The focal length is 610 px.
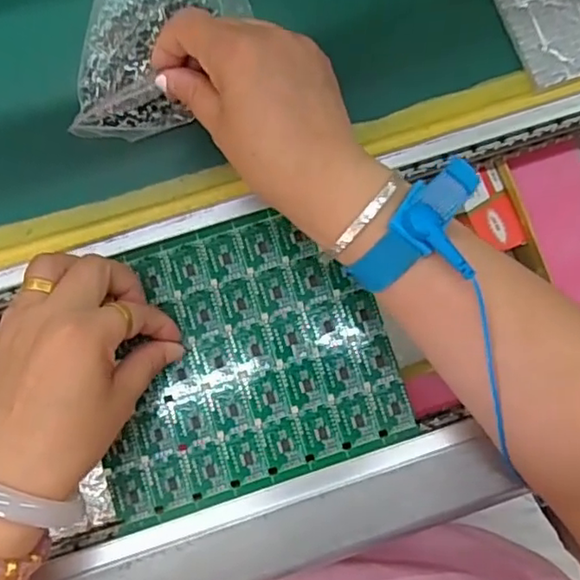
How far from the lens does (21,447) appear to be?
0.856 ft

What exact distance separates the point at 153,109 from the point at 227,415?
7.15 inches

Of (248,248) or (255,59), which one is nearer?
(255,59)

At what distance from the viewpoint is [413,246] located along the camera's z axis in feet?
0.894

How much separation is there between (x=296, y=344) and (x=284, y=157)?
12.0cm

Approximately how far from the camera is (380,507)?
0.332 meters

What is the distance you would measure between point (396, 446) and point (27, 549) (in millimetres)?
193

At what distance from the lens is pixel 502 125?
366 mm

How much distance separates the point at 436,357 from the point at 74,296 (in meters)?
0.180

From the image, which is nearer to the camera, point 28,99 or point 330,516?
point 330,516

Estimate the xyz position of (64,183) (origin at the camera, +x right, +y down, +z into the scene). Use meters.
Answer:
(-0.134, -0.063, 0.361)

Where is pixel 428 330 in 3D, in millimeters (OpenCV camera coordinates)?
(66, 19, 290)

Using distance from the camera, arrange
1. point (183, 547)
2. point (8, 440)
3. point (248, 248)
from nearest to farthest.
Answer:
point (8, 440) < point (183, 547) < point (248, 248)

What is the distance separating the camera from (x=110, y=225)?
1.133ft

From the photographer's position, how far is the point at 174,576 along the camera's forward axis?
0.322 meters

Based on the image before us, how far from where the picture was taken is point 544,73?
356 millimetres

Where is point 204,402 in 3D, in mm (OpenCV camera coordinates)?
(-48, 63, 344)

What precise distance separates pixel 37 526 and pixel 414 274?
0.669 ft

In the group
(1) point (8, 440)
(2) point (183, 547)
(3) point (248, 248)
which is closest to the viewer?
(1) point (8, 440)

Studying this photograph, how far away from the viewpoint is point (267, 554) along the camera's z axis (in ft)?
1.072

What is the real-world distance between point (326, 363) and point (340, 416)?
31 mm

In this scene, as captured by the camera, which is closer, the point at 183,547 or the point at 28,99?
the point at 183,547

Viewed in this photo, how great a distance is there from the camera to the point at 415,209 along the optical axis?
0.270 meters
